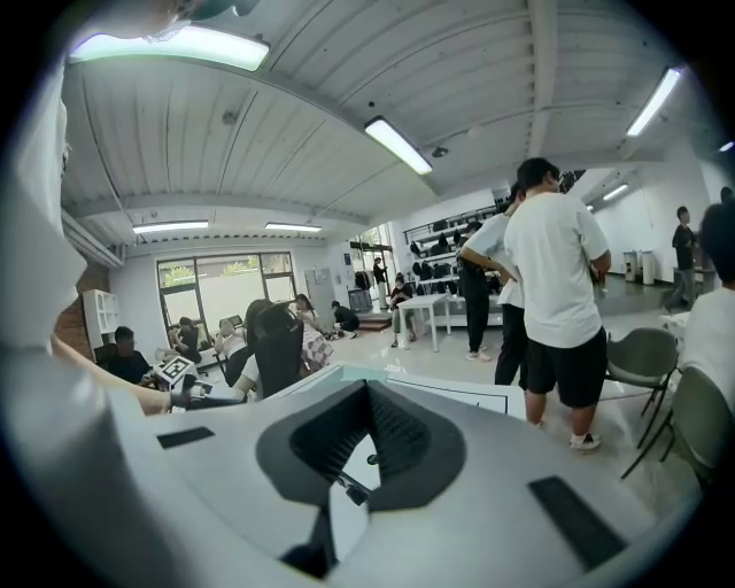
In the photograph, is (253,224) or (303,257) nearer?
(253,224)

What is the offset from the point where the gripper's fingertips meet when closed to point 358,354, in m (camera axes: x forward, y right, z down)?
(2.837, -0.179, 1.021)

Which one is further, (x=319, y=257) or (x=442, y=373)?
(x=319, y=257)

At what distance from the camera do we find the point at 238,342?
1843 millimetres

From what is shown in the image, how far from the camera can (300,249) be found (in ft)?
15.246

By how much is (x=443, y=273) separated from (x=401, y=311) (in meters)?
1.242

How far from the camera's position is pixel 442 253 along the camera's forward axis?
3061 millimetres

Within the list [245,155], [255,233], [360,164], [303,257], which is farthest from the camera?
[303,257]

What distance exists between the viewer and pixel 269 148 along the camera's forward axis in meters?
1.486

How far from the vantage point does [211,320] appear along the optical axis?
10.553 ft

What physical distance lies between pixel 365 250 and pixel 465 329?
3.299 metres

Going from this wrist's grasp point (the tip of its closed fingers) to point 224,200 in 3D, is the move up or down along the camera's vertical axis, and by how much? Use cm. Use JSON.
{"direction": "up", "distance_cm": 147.8}

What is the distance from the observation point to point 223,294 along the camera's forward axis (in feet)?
11.361

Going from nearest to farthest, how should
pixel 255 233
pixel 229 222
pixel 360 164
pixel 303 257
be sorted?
pixel 360 164, pixel 229 222, pixel 255 233, pixel 303 257

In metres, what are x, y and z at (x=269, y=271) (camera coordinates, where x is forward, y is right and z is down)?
(4.306, -2.732, -0.599)

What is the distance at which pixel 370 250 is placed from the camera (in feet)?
15.934

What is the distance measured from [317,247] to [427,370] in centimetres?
442.0

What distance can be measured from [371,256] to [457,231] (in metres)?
2.710

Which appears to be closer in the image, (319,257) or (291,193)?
(291,193)

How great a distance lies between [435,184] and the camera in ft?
10.147

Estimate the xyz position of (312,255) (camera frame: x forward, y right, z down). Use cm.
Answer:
(486.0, -165.7, -111.7)

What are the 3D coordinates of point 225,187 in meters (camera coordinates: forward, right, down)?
(1.840, -2.089, -1.539)

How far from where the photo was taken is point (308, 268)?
477.0 centimetres

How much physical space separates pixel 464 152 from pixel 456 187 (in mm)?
1033

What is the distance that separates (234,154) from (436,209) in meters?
4.388

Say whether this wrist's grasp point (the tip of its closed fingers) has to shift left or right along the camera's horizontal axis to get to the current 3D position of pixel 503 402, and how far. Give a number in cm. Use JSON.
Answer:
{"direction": "right", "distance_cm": 38.1}

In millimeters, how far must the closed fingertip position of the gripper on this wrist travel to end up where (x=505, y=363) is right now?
1369
